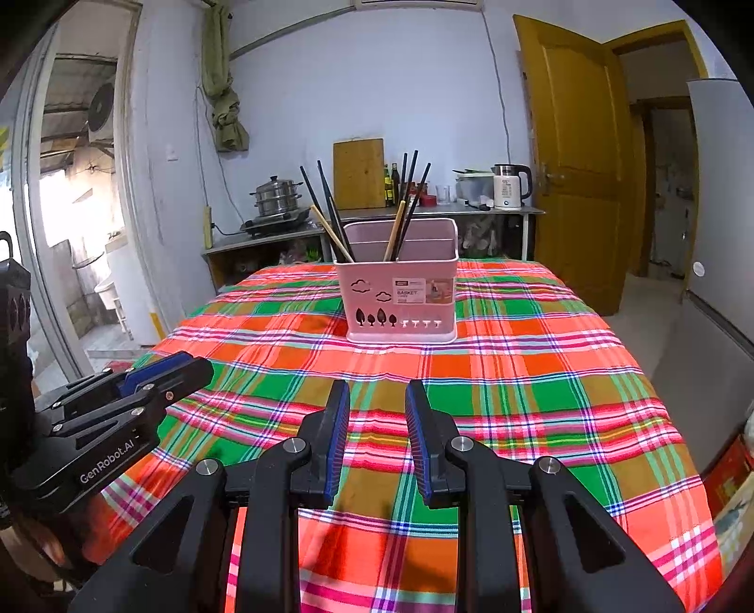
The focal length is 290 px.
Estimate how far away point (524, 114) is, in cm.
137.3
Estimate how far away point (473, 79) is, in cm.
130.7
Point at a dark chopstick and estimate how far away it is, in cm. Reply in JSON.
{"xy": [396, 252], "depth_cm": 35.1}
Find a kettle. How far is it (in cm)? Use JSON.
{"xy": [506, 181], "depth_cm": 121.4}
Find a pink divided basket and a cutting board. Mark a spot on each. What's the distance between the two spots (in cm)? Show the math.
Pink divided basket: pixel (404, 301), depth ≈ 34.9 cm
Cutting board: pixel (357, 160), depth ≈ 159.0 cm
Gap in the image plane ≈ 94.4 cm
Depth gap = 159.0 − 34.9 = 124.1 cm
Distance = √(gap in the image plane² + depth gap²) = √(94.4² + 124.1²) = 155.9 cm
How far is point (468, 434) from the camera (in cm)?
23.0
